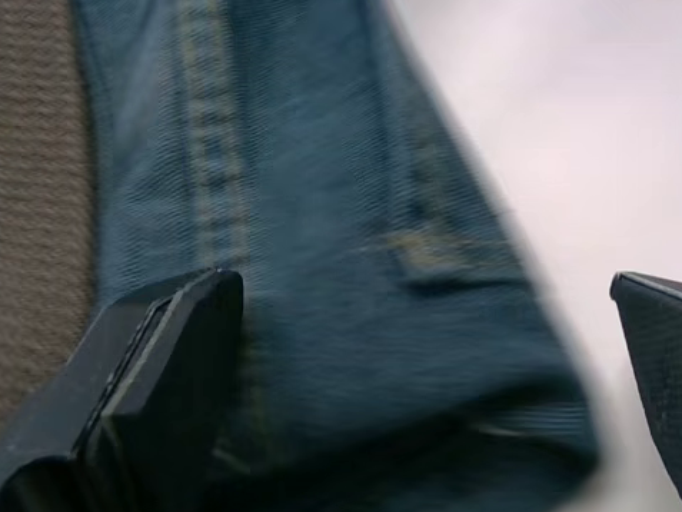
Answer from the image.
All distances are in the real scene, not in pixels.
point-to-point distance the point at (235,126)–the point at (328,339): 0.050 meters
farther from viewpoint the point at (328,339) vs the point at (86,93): the point at (86,93)
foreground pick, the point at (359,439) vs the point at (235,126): the point at (359,439)
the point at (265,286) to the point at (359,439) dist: 0.031 meters
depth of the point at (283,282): 0.099 meters
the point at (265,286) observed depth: 0.100 meters
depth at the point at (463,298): 0.093 meters
